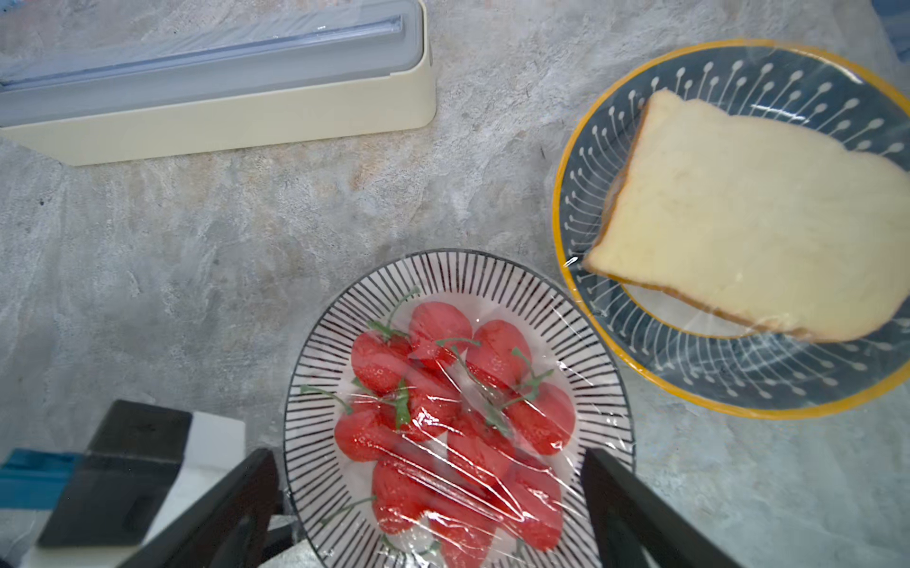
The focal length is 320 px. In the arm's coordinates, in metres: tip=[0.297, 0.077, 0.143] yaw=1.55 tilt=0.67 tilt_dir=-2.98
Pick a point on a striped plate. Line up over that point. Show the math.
Striped plate: at (444, 266)
Spot straight below the gripper: (461, 407)
Gap right in the picture ≈ -0.011 m
Gap up in the picture ≈ 0.082 m
Picture right, in the arm's axes = (cos(yaw), sin(yaw)) = (cos(1.55), sin(1.55)) = (0.021, 1.000)
Picture up, in the arm's axes = (-sin(yaw), cos(yaw)) = (-1.000, 0.021)
Move = gap right · picture right + gap up · picture up = -0.011 · (0.021, 1.000) + 0.082 · (-1.000, 0.021) = (-0.082, -0.009) m
Goal = tip + move = (0.297, 0.077) + (-0.082, -0.009) = (0.215, 0.068) m
Length of the move = √((-0.082)² + (-0.009)²) = 0.082 m
Already lined up (within 0.02 m)? 0.082 ≥ 0.02, so no
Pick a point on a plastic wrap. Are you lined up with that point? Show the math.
Plastic wrap: at (458, 472)
Spot straight below the gripper: (461, 407)
Gap right in the picture ≈ -0.002 m
Gap up in the picture ≈ -0.035 m
Picture right, in the arm's axes = (cos(yaw), sin(yaw)) = (cos(1.55), sin(1.55)) = (0.021, 1.000)
Picture up, in the arm's axes = (-sin(yaw), cos(yaw)) = (-1.000, 0.021)
Move = gap right · picture right + gap up · picture up = -0.002 · (0.021, 1.000) + (-0.035) · (-1.000, 0.021) = (0.035, -0.003) m
Goal = tip + move = (0.297, 0.077) + (0.035, -0.003) = (0.332, 0.074) m
Length of the move = √(0.035² + (-0.003)²) = 0.035 m
Lined up (within 0.02 m)? 0.035 ≥ 0.02, so no
